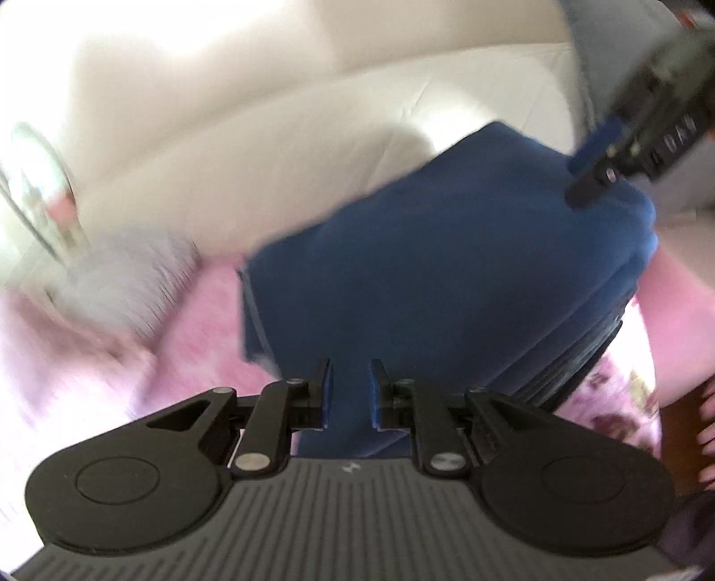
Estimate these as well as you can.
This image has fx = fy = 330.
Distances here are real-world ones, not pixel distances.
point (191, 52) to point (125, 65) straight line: 21.6 cm
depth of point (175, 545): 3.5 cm
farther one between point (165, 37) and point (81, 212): point (81, 212)
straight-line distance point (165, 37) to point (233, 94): 24.7 cm
